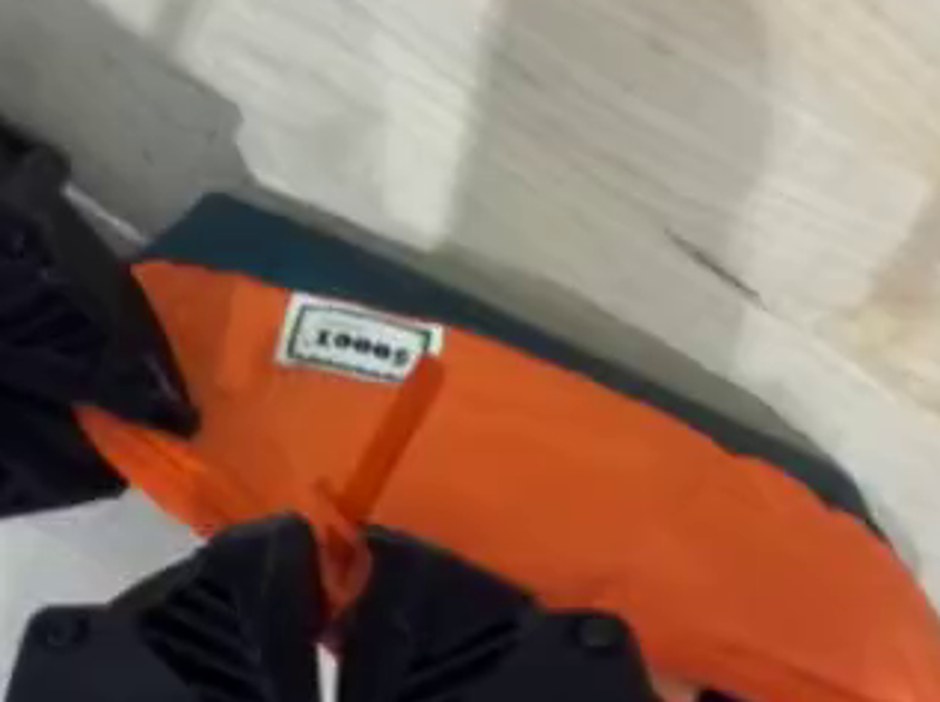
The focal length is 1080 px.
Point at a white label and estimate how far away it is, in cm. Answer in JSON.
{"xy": [345, 339], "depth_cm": 25.3}
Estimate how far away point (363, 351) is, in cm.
25.2
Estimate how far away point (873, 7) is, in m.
0.252
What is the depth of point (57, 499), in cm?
23.4
